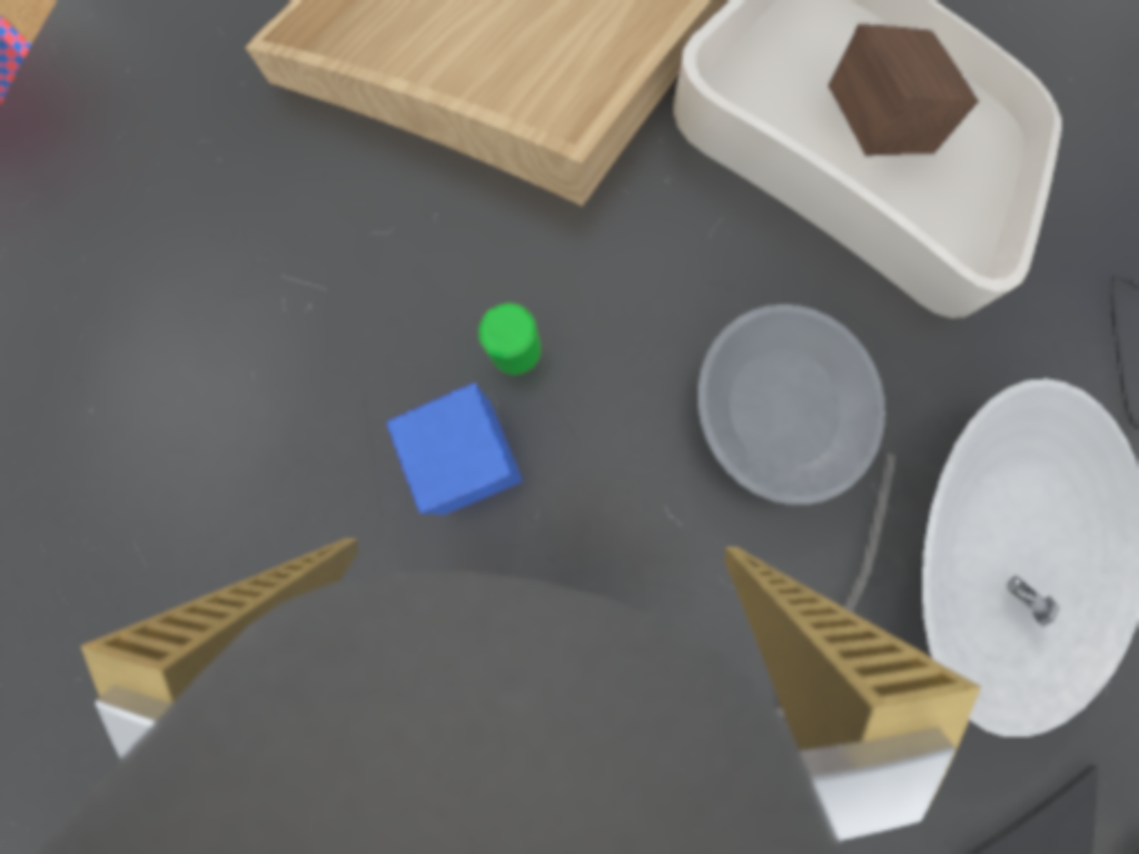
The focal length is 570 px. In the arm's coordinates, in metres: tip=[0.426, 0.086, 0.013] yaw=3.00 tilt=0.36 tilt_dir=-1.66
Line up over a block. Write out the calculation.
Block: at (454, 452)
Going straight down, the gripper lands at: (554, 543)
Gap right in the image ~ -0.032 m
Gap up in the image ~ 0.031 m
Image right, in the arm's axes = (cos(yaw), sin(yaw)) = (cos(3.00), sin(3.00)) = (-0.990, 0.141)
Image up, in the arm's axes = (-sin(yaw), cos(yaw)) = (-0.141, -0.990)
Move = gap right * image right + gap up * image up = -0.032 * (-0.990, 0.141) + 0.031 * (-0.141, -0.990) = (0.027, -0.035) m
Goal = tip + move = (0.426, 0.086) + (0.027, -0.035) = (0.453, 0.051) m
Distance to move = sqrt(0.027**2 + (-0.035)**2) = 0.044 m
Lined up before moving (within 0.02 m)? 0.044 >= 0.02, so no
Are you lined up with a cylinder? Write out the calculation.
Cylinder: at (510, 339)
Going straight down, the gripper lands at: (554, 543)
Gap right in the image ~ -0.016 m
Gap up in the image ~ 0.072 m
Image right, in the arm's axes = (cos(yaw), sin(yaw)) = (cos(3.00), sin(3.00)) = (-0.990, 0.141)
Image up, in the arm's axes = (-sin(yaw), cos(yaw)) = (-0.141, -0.990)
Move = gap right * image right + gap up * image up = -0.016 * (-0.990, 0.141) + 0.072 * (-0.141, -0.990) = (0.006, -0.074) m
Goal = tip + move = (0.426, 0.086) + (0.006, -0.074) = (0.432, 0.012) m
Distance to move = sqrt(0.006**2 + (-0.074)**2) = 0.074 m
Lined up (within 0.02 m)? 0.074 >= 0.02, so no
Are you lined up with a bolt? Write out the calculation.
Bolt: at (1033, 601)
Going straight down, the gripper lands at: (554, 543)
Gap right in the image ~ 0.215 m
Gap up in the image ~ -0.033 m
Image right, in the arm's axes = (cos(yaw), sin(yaw)) = (cos(3.00), sin(3.00)) = (-0.990, 0.141)
Image up, in the arm's axes = (-sin(yaw), cos(yaw)) = (-0.141, -0.990)
Move = gap right * image right + gap up * image up = 0.215 * (-0.990, 0.141) + (-0.033) * (-0.141, -0.990) = (-0.208, 0.063) m
Goal = tip + move = (0.426, 0.086) + (-0.208, 0.063) = (0.218, 0.149) m
Distance to move = sqrt((-0.208)**2 + 0.063**2) = 0.217 m
Lined up (within 0.02 m)? 0.217 >= 0.02, so no
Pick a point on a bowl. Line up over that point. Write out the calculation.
Bowl: at (790, 403)
Going straight down, the gripper lands at: (554, 543)
Gap right in the image ~ 0.093 m
Gap up in the image ~ 0.056 m
Image right, in the arm's axes = (cos(yaw), sin(yaw)) = (cos(3.00), sin(3.00)) = (-0.990, 0.141)
Image up, in the arm's axes = (-sin(yaw), cos(yaw)) = (-0.141, -0.990)
Move = gap right * image right + gap up * image up = 0.093 * (-0.990, 0.141) + 0.056 * (-0.141, -0.990) = (-0.100, -0.042) m
Goal = tip + move = (0.426, 0.086) + (-0.100, -0.042) = (0.326, 0.044) m
Distance to move = sqrt((-0.100)**2 + (-0.042)**2) = 0.108 m
Lined up before moving (within 0.02 m)? 0.108 >= 0.02, so no
